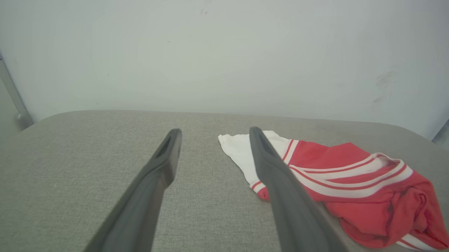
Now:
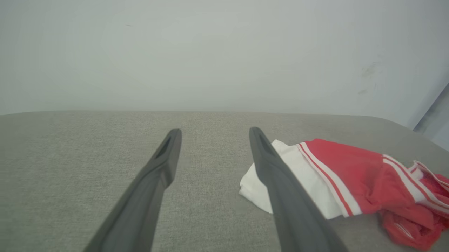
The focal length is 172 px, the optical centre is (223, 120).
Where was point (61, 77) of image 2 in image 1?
[109, 82]
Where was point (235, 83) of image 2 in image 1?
[255, 90]
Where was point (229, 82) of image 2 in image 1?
[249, 89]
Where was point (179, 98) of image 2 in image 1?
[205, 102]
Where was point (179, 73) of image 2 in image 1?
[206, 81]
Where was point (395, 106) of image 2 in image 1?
[411, 115]
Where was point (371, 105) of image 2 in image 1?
[386, 113]
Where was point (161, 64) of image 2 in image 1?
[192, 72]
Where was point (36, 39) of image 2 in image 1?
[91, 50]
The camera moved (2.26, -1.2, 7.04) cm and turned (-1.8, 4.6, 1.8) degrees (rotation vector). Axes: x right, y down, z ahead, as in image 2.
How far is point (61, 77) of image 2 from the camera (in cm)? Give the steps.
Same point in image 1: (109, 82)
Lens distortion: too large to triangulate
Depth ≈ 46.9 cm
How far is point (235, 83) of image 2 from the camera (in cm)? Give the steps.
Same point in image 1: (255, 90)
Lens distortion: small
Without the rotation = (255, 90) rotated by (1.8, -4.6, -1.8) degrees = (240, 84)
Disparity in x = 240 − 235 = 5 px, too small to triangulate
Depth ≈ 56.6 cm
